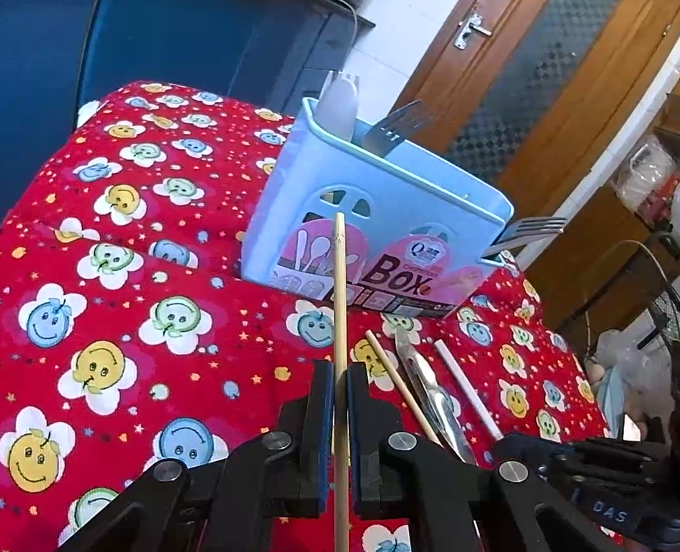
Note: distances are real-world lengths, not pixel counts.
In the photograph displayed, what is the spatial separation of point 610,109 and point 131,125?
165.3 centimetres

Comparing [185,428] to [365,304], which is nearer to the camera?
[185,428]

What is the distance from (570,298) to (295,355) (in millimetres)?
1327

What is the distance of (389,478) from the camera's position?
2.79 inches

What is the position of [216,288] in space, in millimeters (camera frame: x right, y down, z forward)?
(-76, 7, 208)

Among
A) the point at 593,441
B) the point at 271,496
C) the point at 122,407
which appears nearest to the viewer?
the point at 271,496

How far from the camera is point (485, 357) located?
0.28 meters

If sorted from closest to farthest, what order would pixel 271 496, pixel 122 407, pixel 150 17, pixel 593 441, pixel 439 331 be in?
pixel 271 496 → pixel 122 407 → pixel 593 441 → pixel 439 331 → pixel 150 17

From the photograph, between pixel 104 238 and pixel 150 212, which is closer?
pixel 104 238

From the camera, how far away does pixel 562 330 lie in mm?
640

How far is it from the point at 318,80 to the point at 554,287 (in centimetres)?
127.2

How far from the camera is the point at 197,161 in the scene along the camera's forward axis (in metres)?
0.29

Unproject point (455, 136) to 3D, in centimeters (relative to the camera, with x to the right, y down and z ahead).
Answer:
(49.1, -59.9, 137.7)

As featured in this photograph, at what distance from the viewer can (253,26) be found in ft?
2.31

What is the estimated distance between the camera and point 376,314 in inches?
10.29

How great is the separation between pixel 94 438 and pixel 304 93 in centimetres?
138.1

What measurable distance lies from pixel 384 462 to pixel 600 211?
1458 mm

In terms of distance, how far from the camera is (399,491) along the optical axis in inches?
2.65

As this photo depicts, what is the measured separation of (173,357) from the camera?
0.537ft

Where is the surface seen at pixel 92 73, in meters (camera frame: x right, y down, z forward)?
(-0.412, -0.338, 0.410)

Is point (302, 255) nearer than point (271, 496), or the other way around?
point (271, 496)

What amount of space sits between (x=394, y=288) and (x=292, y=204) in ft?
0.33

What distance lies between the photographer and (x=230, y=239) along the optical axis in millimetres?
262
